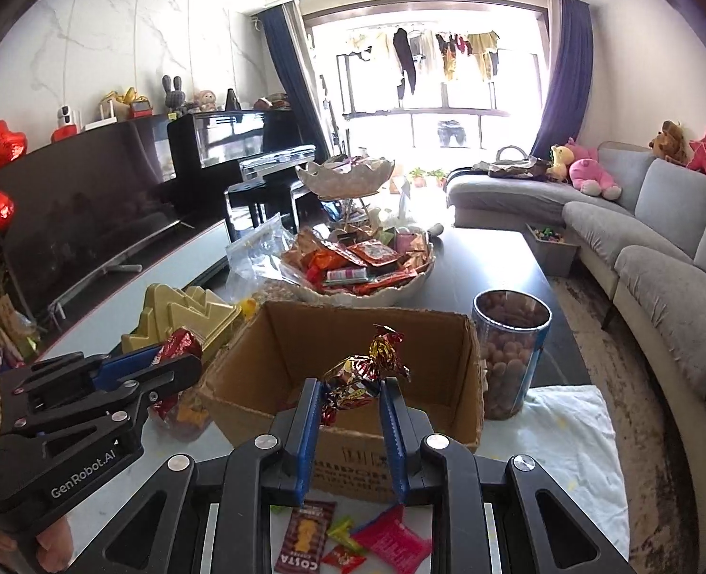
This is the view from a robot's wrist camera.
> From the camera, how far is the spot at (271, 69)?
I'd estimate 7.6 ft.
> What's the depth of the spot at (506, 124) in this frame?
Depth: 9.8 ft.
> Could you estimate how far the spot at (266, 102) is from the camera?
Estimated at 7.0 ft.
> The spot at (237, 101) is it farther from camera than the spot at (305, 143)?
Nope
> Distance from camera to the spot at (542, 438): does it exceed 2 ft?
Nope
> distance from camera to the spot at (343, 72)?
I'd estimate 11.1 ft.
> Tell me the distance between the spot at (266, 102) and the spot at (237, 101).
Around 1.5 ft.
